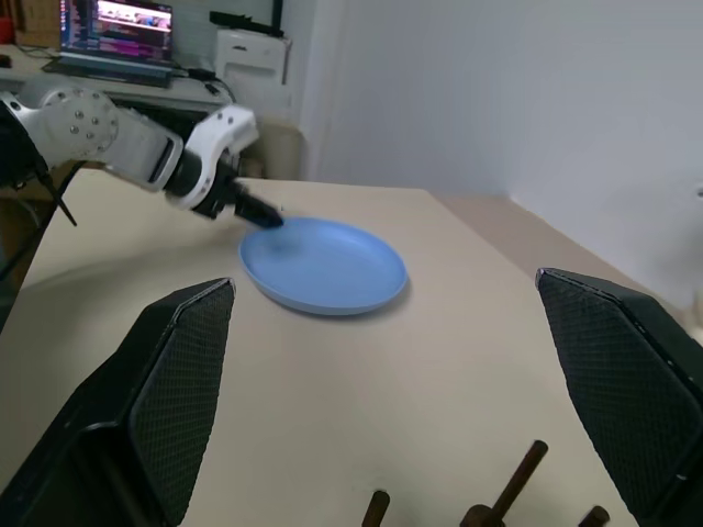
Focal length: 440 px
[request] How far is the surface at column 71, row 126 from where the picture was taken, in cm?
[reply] 33.3
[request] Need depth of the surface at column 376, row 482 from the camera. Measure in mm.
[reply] 288
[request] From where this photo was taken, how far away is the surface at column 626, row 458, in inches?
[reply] 2.8
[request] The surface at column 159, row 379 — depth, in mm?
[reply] 63
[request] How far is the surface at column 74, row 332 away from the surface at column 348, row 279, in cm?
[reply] 26.7
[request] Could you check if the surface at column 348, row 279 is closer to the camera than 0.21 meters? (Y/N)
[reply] N
